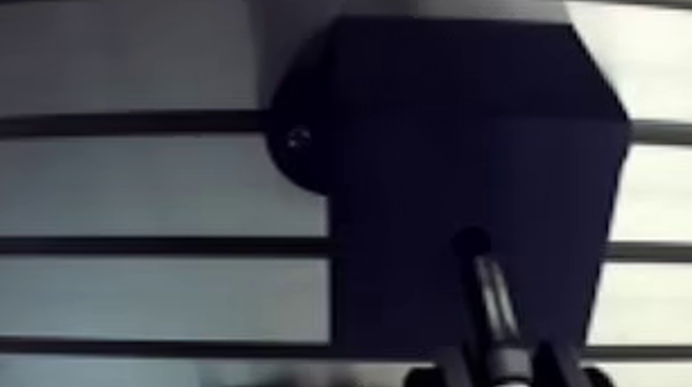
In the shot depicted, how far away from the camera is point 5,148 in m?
0.29

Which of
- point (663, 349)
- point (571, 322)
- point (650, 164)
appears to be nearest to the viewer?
point (571, 322)

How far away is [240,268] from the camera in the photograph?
1.039 ft

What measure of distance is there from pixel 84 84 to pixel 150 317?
10.0 cm

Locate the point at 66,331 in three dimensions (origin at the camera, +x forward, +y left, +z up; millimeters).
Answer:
(334, 113, -54)

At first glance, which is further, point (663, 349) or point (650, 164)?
point (663, 349)

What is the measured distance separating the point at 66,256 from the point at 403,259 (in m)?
0.15

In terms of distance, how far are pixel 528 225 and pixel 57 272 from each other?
18.7cm

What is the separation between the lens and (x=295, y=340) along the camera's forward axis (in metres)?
0.34

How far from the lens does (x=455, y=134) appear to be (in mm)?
208

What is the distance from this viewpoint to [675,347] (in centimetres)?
33.6

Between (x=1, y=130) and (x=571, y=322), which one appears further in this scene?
(x=1, y=130)

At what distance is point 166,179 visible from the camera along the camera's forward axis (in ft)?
0.97

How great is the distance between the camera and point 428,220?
219 millimetres

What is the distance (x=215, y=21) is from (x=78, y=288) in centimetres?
12.3

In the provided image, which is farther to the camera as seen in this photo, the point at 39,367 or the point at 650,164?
the point at 39,367

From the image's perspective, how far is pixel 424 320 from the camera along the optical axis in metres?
0.23

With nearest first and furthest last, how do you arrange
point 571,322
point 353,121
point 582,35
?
point 353,121 < point 571,322 < point 582,35

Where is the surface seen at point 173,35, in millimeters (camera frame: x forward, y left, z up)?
(269, 54, 51)

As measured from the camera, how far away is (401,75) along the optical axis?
0.739ft

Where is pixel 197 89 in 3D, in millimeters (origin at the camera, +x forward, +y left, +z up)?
(278, 48, 34)

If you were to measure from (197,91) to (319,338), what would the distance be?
0.11 meters

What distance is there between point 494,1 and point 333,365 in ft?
0.52
